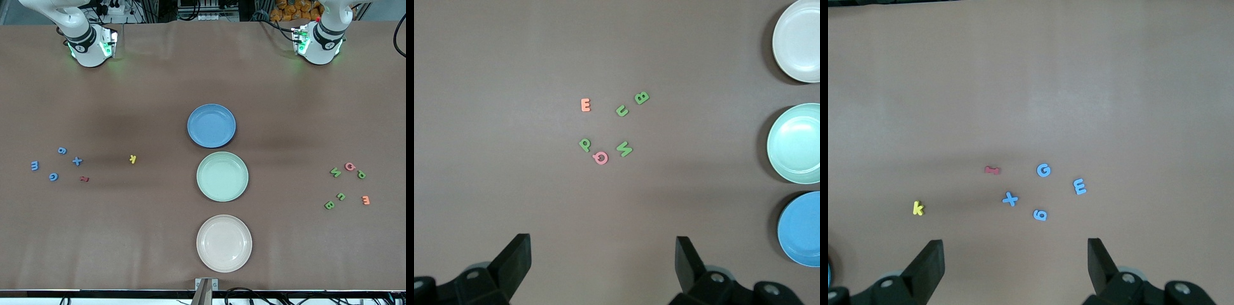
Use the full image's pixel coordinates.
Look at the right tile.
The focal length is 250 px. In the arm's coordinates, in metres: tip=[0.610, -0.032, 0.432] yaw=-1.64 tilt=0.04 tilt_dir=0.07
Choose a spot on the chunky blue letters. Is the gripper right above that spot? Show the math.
Chunky blue letters: at (1044, 170)
Where the gripper would land: (1027, 163)
Gap right in the picture ~ 0.041 m
Gap up in the picture ~ -0.017 m
Picture right, in the arm's axes = (cos(yaw), sin(yaw)) = (cos(-1.64), sin(-1.64)) = (-0.069, -0.998)
Picture up, in the arm's axes = (-sin(yaw), cos(yaw)) = (0.998, -0.069)
Move = gap right * picture right + gap up * picture up = 0.041 * (-0.069, -0.998) + (-0.017) * (0.998, -0.069) = (-0.020, -0.040) m
New position = tip + move = (0.610, -0.032) + (-0.020, -0.040) = (0.590, -0.072) m
Distance to move = sqrt((-0.020)**2 + (-0.040)**2) = 0.045 m
Lined up (within 0.02 m)? 0.045 >= 0.02, so no
